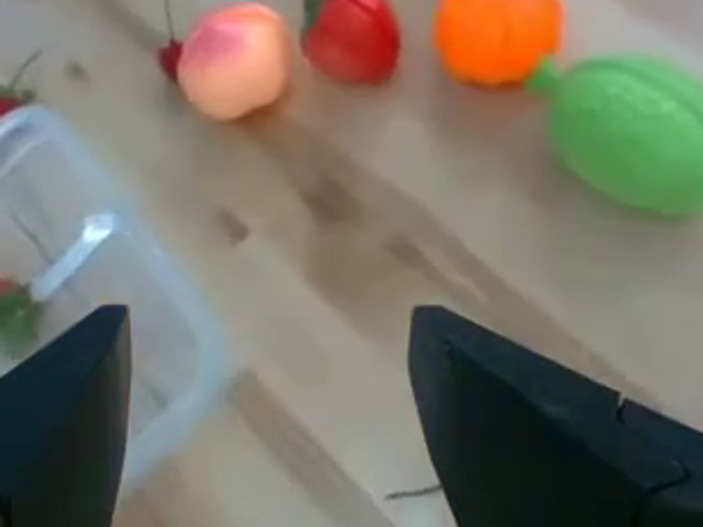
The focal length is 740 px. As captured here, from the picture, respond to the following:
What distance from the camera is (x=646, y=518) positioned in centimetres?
6.6

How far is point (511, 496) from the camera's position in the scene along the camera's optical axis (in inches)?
3.37

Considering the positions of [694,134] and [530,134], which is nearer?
[694,134]

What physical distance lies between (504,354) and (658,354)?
0.745 ft

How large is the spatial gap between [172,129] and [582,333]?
0.707ft

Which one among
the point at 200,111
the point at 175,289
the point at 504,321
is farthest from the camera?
the point at 200,111

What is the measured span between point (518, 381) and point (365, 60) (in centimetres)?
27.0

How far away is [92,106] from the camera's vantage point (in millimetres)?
395

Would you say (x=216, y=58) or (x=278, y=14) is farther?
(x=278, y=14)

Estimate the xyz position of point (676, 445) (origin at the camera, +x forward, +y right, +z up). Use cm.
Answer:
(7.3, 2.8, -1.6)

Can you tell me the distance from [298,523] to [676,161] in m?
0.20

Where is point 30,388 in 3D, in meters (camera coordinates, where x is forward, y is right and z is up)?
(0.073, -0.033, -0.013)

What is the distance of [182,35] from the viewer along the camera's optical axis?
393mm

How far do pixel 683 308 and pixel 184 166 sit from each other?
0.23 metres

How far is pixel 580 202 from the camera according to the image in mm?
320

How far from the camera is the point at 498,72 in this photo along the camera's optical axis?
31.9 centimetres

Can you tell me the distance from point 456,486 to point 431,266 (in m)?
0.23

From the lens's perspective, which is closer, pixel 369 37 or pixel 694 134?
pixel 694 134

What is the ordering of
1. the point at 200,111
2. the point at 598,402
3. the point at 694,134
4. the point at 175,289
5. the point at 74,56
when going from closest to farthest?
the point at 598,402 → the point at 694,134 → the point at 175,289 → the point at 200,111 → the point at 74,56

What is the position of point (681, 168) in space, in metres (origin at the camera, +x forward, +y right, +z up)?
(0.279, 0.112, 0.034)

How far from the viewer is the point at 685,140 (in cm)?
27.6

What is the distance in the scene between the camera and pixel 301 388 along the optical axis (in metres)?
0.33

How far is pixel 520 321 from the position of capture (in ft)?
1.03
